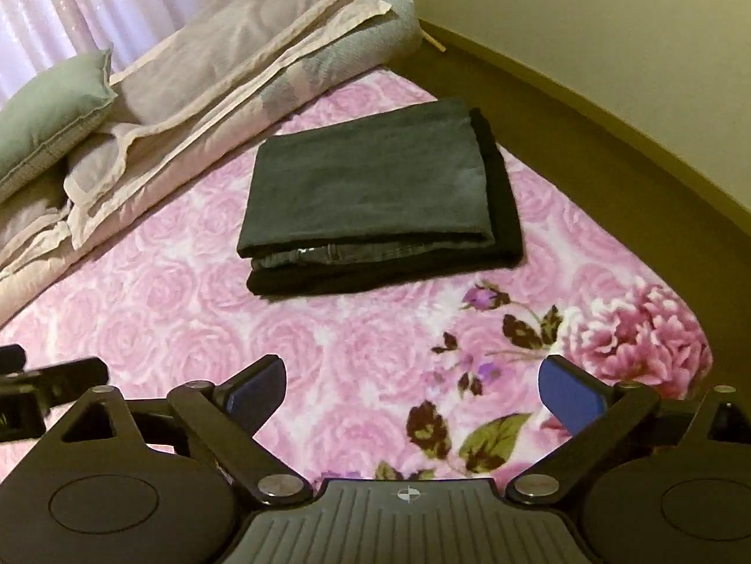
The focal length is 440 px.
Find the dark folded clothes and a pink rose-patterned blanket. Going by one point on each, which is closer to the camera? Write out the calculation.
Dark folded clothes: pixel (375, 196), depth ≈ 63.8 cm
Pink rose-patterned blanket: pixel (350, 346), depth ≈ 52.9 cm
Comparison: 52.9 < 63.8
Closer to the camera: pink rose-patterned blanket
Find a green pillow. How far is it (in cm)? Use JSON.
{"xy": [41, 124], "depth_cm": 60.8}
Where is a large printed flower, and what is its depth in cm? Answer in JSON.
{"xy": [637, 335], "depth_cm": 46.5}
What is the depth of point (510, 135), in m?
1.70
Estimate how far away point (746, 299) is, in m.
1.08
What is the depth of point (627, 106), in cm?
138.9
